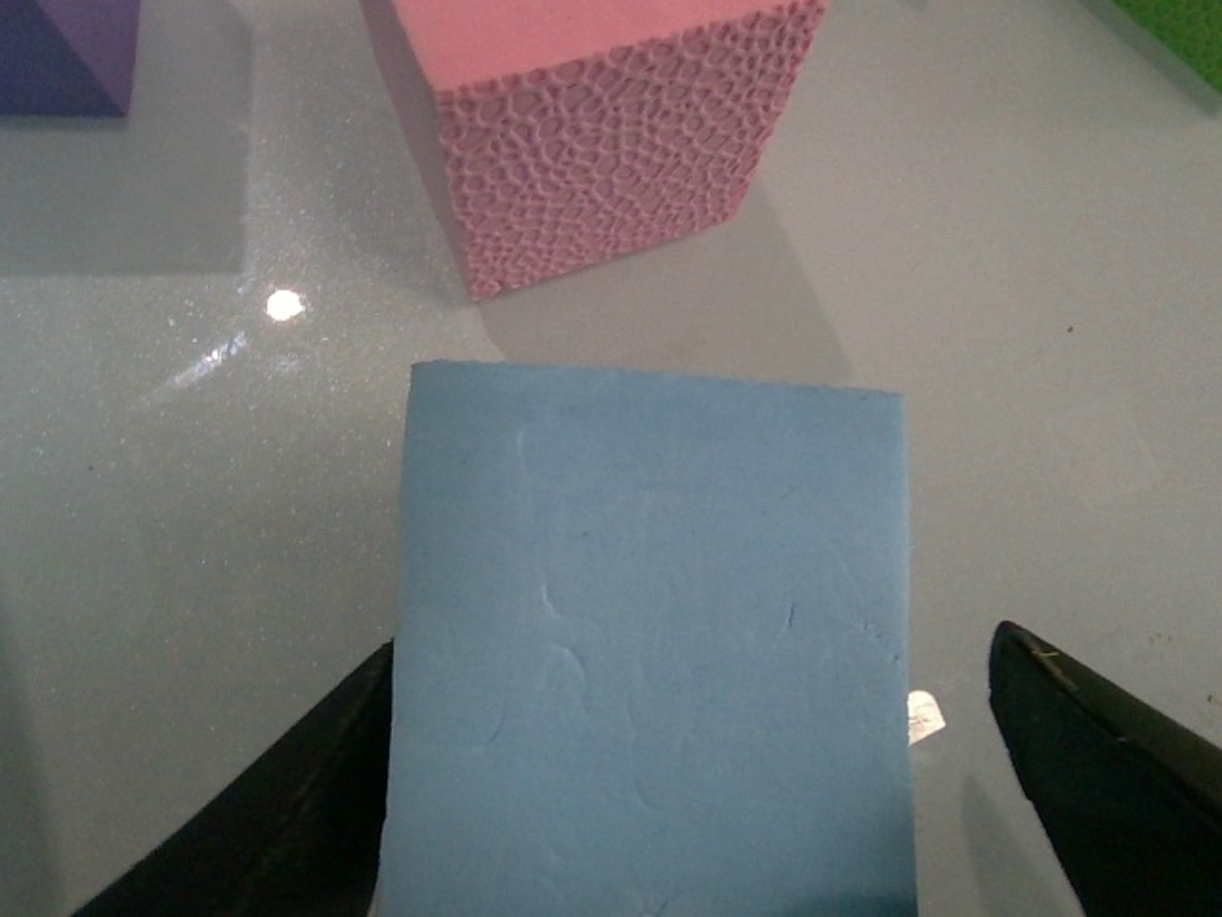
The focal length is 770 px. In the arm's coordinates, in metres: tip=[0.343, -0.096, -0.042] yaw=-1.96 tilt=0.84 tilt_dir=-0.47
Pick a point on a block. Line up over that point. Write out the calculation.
Block: pixel (652, 648)
Going straight down, the gripper lands at: (676, 630)
Offset right in the picture ≈ -0.007 m
Offset up in the picture ≈ -0.004 m
Picture right, in the arm's axes = (cos(yaw), sin(yaw)) = (cos(-1.96), sin(-1.96)) = (-0.379, -0.925)
Picture up, in the arm's axes = (-sin(yaw), cos(yaw)) = (0.925, -0.379)
Move = offset right * picture right + offset up * picture up = -0.007 * (-0.379, -0.925) + (-0.004) * (0.925, -0.379) = (-0.001, 0.008) m
Target = tip + move = (0.343, -0.096) + (-0.001, 0.008) = (0.342, -0.088) m
Distance to move = sqrt((-0.001)^2 + 0.008^2) = 0.008 m
Already lined up (within 0.02 m)? 0.008 < 0.02, so yes
